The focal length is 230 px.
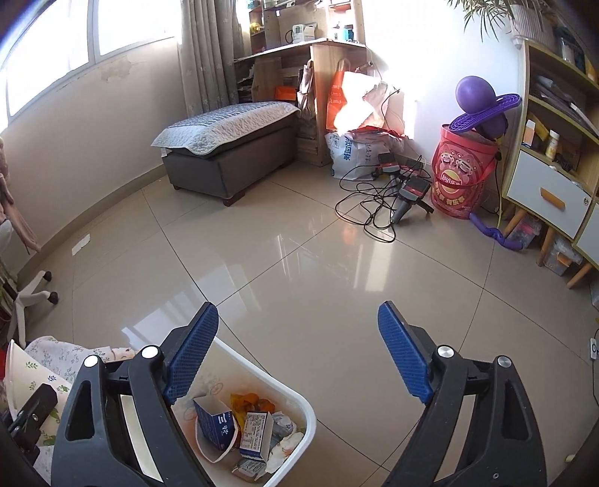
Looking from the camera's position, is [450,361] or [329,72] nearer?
[450,361]

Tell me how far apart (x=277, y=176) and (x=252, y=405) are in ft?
3.514

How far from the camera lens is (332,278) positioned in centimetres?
66.7

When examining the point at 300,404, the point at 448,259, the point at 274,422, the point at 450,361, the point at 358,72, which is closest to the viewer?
the point at 450,361

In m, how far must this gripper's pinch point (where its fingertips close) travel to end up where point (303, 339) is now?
0.451

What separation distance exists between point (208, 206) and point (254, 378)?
94.7 centimetres

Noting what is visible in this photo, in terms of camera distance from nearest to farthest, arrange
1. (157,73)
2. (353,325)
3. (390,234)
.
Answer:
(353,325) → (390,234) → (157,73)

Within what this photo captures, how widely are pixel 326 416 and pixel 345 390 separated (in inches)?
2.90

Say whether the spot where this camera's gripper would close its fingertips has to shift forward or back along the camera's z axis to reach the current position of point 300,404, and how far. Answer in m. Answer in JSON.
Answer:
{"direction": "forward", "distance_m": 0.073}

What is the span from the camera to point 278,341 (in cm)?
53.5

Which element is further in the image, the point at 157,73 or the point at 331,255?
the point at 157,73

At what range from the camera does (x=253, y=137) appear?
3.167 ft

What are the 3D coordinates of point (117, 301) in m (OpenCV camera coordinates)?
(-0.679, 0.209, 0.646)

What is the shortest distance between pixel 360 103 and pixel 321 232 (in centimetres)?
65.8

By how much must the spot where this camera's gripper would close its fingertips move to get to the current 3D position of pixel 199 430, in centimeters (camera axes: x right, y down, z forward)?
(-19.2, 31.6, 17.2)

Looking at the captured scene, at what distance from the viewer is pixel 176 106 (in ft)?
4.259

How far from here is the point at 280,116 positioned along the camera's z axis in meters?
1.001

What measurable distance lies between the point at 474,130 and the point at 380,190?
0.527 metres

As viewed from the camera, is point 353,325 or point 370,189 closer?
point 353,325

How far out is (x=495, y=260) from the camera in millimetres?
624

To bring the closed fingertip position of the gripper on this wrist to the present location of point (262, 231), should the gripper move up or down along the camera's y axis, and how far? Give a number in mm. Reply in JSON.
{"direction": "up", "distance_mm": 87}

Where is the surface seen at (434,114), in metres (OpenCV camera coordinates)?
(0.652, -0.632, 0.846)

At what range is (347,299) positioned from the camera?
60.8cm

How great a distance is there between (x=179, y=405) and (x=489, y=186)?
1.292 m

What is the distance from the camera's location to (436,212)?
0.858 m

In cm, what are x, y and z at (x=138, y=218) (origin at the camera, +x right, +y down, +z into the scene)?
(-91.2, -15.1, 106.9)

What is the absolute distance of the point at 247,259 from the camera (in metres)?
0.755
